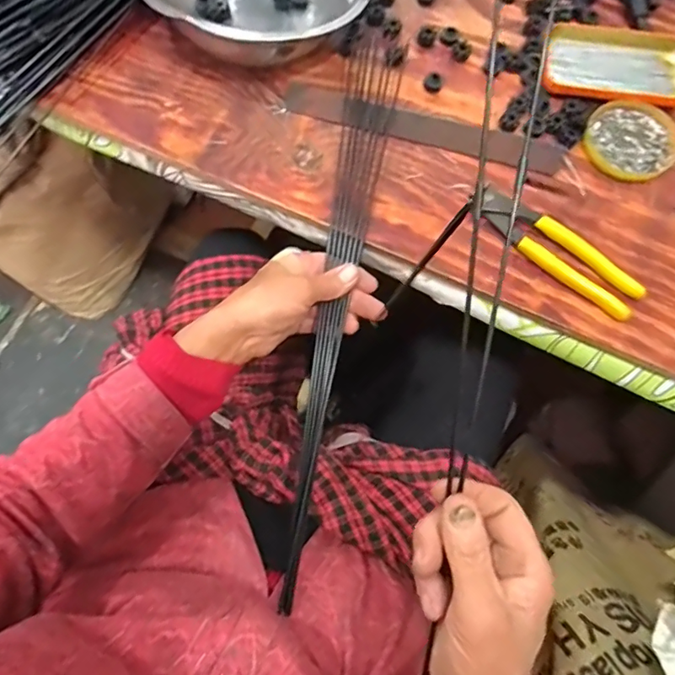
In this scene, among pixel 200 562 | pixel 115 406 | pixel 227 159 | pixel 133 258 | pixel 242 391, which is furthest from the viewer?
pixel 133 258

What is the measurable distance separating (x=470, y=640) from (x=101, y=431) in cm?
27.1

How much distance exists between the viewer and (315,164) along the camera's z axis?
0.467m

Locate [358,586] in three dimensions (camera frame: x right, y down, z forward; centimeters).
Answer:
(1.8, 21.7, 43.7)

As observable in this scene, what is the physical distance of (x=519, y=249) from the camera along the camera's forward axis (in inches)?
17.40

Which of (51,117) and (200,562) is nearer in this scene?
(200,562)

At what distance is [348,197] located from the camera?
45.1 cm

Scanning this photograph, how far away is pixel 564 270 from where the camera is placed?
44.2cm

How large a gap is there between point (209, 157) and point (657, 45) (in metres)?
0.471

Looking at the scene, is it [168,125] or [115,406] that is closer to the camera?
[115,406]

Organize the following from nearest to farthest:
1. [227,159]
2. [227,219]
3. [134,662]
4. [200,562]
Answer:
[134,662], [200,562], [227,159], [227,219]

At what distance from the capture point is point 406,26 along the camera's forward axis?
521 mm

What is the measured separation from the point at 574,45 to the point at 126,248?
0.962 meters

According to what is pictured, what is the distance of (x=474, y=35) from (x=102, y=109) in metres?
0.390

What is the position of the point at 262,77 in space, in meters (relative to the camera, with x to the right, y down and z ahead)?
(-0.077, -0.267, 0.493)

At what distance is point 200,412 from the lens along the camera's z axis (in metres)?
0.387

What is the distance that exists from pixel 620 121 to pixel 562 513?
624 millimetres

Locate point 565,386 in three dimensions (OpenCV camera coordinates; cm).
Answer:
(50.7, 10.8, 112.8)

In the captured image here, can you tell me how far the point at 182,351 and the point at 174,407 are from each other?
0.139 feet

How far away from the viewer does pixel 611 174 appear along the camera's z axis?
0.475m

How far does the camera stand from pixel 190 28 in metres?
0.444

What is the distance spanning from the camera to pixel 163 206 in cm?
113.4

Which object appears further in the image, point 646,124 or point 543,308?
point 646,124
